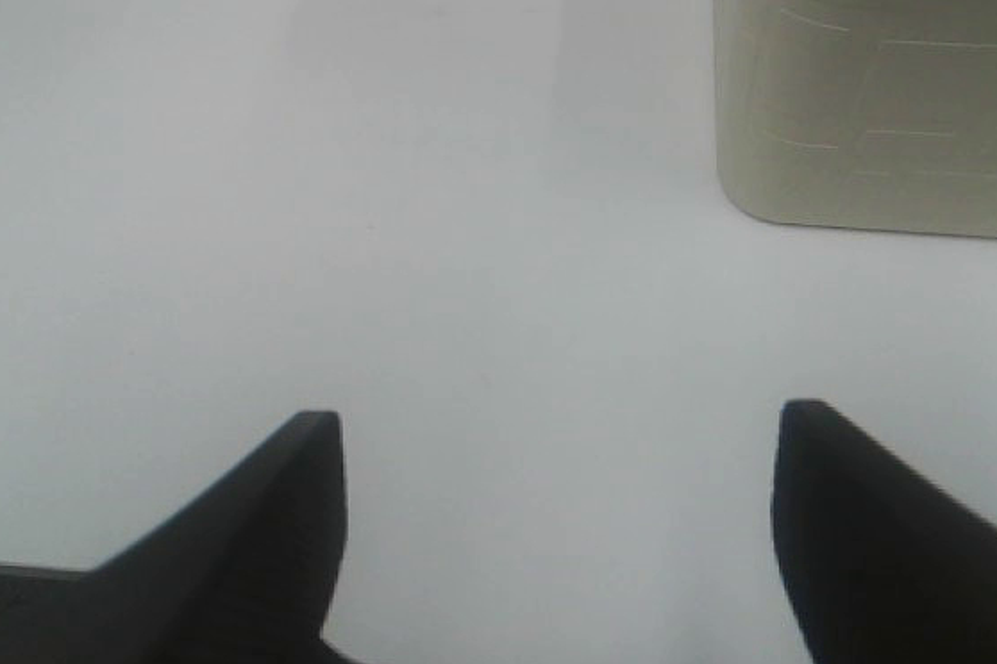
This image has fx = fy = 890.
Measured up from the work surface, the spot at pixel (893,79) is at 4 inches.
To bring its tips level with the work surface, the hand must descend 9 inches.
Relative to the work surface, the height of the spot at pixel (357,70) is 0 inches.
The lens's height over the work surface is 14 inches.
